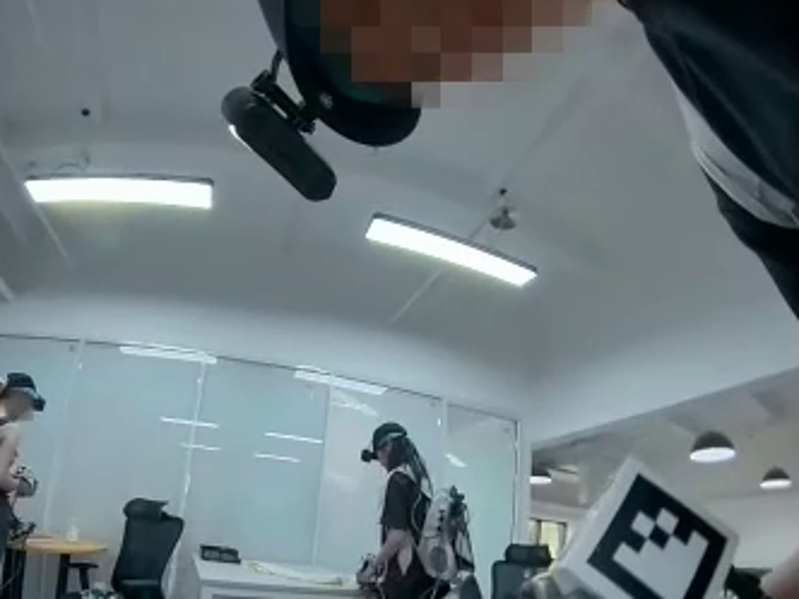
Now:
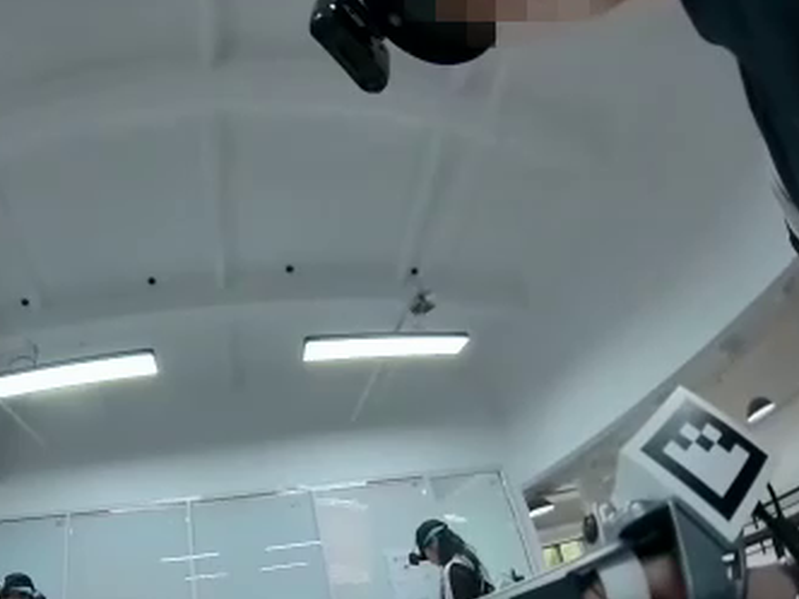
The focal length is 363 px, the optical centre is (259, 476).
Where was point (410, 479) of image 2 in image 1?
[429, 398]
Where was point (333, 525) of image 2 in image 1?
[340, 426]
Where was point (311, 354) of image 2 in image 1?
[375, 233]
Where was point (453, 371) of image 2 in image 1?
[509, 303]
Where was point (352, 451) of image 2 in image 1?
[382, 351]
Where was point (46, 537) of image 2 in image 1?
[55, 360]
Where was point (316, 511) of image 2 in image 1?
[329, 404]
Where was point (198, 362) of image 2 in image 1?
[254, 211]
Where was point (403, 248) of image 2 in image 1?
[499, 165]
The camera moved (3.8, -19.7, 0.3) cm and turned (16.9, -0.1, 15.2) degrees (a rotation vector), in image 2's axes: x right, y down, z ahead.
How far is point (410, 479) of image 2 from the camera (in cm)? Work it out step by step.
Same point in image 1: (429, 398)
Lens distortion: too large to triangulate
Depth by eye ~ 305.8 cm
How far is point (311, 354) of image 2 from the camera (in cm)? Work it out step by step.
Same point in image 1: (375, 233)
Lens distortion: too large to triangulate
Depth by eye ~ 218.0 cm
